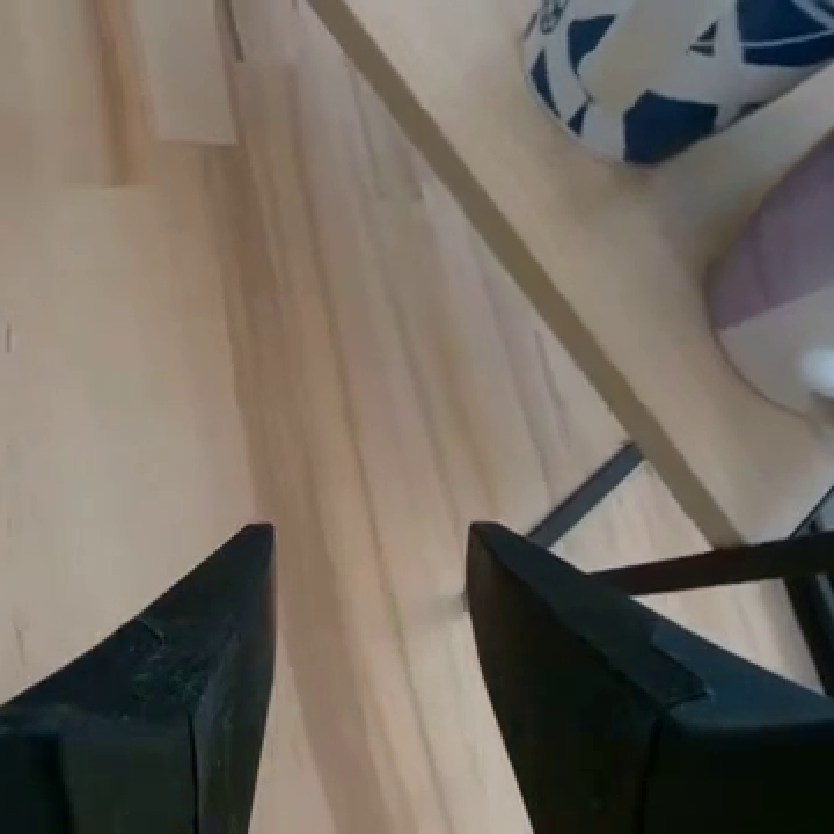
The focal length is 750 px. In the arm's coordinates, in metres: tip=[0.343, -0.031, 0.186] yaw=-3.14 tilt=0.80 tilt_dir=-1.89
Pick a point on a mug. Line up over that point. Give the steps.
Mug: pixel (652, 70)
Going straight down, the gripper lands at: (175, 659)
Gap right in the image ≈ 0.085 m
Gap up in the image ≈ 0.135 m
Image right, in the arm's axes = (cos(yaw), sin(yaw)) = (cos(-3.14), sin(-3.14)) = (-1.000, -0.002)
Image up, in the arm's axes = (-sin(yaw), cos(yaw)) = (0.002, -1.000)
Move = gap right × image right + gap up × image up = 0.085 × (-1.000, -0.002) + 0.135 × (0.002, -1.000) = (-0.085, -0.135) m
New position = tip + move = (0.343, -0.031) + (-0.085, -0.135) = (0.258, -0.166) m
Length of the move = √((-0.085)² + (-0.135)²) = 0.160 m
Lined up before moving (within 0.02 m)? 0.160 ≥ 0.02, so no
